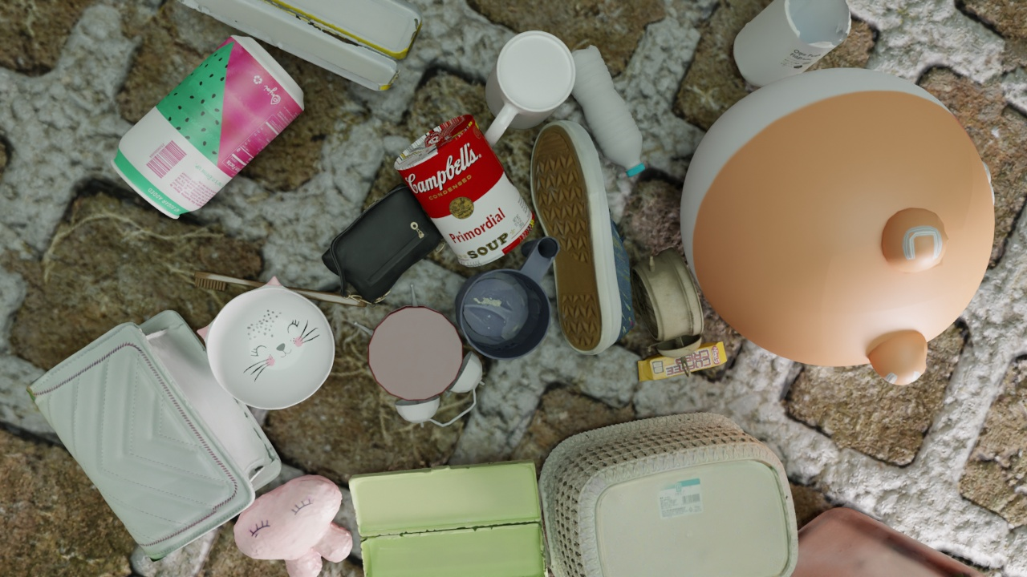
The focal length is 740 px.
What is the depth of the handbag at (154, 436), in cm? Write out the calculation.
Edges: (96, 339), (223, 524)
True span ≈ 20.8 cm
Apparent span = √((223 − 96)² + (524 − 339)²) = 224 px
Depth = focal length × true span ÷ apparent span = 740 × 20.8 ÷ 224 = 68.7 cm
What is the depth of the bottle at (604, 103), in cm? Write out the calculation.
Edges: (574, 50), (637, 174)
True span ≈ 14.2 cm
Apparent span = √((637 − 574)² + (174 − 50)²) = 139 px
Depth = focal length × true span ÷ apparent span = 740 × 14.2 ÷ 139 = 75.6 cm
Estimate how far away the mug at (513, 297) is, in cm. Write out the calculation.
Edges: (524, 243), (523, 355)
True span ≈ 10.9 cm
Apparent span = √((524 − 523)² + (355 − 243)²) = 112 px
Depth = focal length × true span ÷ apparent span = 740 × 10.9 ÷ 112 = 72.0 cm
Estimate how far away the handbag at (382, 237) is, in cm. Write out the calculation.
Edges: (341, 291), (427, 214)
True span ≈ 11.3 cm
Apparent span = √((427 − 341)² + (291 − 214)²) = 115 px
Depth = focal length × true span ÷ apparent span = 740 × 11.3 ÷ 115 = 72.7 cm
